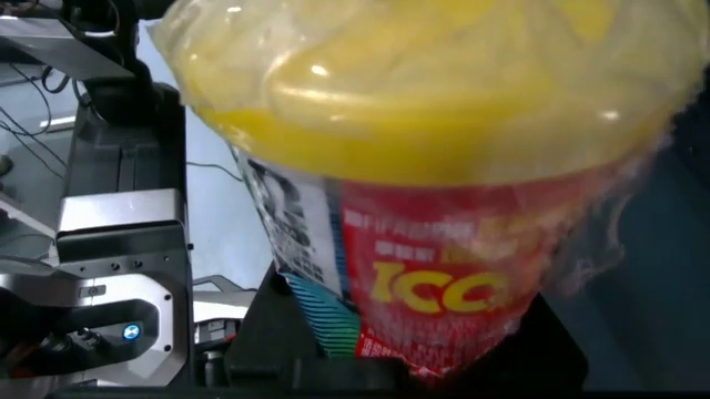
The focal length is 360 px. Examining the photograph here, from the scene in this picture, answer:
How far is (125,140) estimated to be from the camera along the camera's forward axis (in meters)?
0.48

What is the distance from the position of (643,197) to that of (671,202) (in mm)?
22

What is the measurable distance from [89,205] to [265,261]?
74.8cm

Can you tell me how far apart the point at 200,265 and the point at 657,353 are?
3.707 feet

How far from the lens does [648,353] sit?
11.24 inches

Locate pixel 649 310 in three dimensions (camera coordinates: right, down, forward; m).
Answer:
(0.249, 0.095, 0.301)

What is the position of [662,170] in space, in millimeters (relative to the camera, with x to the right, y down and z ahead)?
(301, -27, 349)

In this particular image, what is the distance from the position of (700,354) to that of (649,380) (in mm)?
49

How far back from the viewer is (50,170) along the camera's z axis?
1284 millimetres

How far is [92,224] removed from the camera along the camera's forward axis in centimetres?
41.5

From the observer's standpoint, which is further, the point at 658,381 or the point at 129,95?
the point at 129,95

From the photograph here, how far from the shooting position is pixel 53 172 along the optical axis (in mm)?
1280

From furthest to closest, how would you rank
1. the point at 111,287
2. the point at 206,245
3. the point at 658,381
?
the point at 206,245 → the point at 111,287 → the point at 658,381

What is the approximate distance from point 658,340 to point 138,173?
0.57 metres

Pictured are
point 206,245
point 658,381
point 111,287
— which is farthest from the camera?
point 206,245

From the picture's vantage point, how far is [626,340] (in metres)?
0.29

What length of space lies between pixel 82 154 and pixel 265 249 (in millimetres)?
744

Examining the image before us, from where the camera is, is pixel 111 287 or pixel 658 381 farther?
pixel 111 287

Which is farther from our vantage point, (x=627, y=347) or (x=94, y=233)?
(x=94, y=233)

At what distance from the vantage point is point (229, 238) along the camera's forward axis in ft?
3.87

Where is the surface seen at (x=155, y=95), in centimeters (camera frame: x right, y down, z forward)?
(-27.6, -14.3, 50.2)

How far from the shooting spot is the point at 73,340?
1.235 feet

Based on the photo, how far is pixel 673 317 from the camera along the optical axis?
298 millimetres
